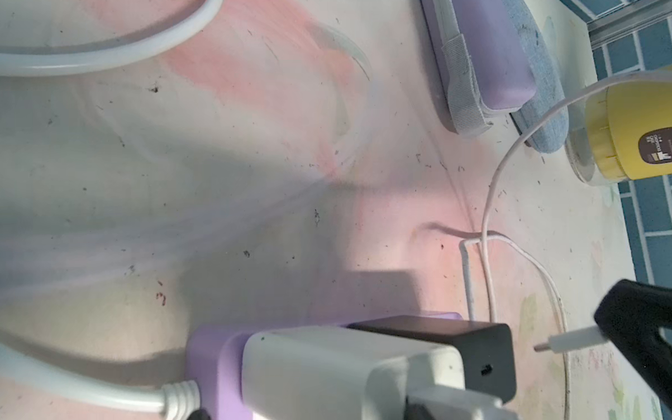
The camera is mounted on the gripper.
- Determine the additional camera distance of the spot at (377, 43) over the spot at (119, 198). No need to be exact.
- The spot at (377, 43) is farther by 0.12 metres.
- Range to the white charger located at (322, 386)? No need to be exact.
- It's 0.10 metres away.
- What distance is there between the spot at (377, 43) and the spot at (77, 395)? No need to be exact.
- I'd say 0.24 metres.
- What distance is the spot at (274, 315) from the camera at? No need to be exact.
- Looks like 0.18 metres.
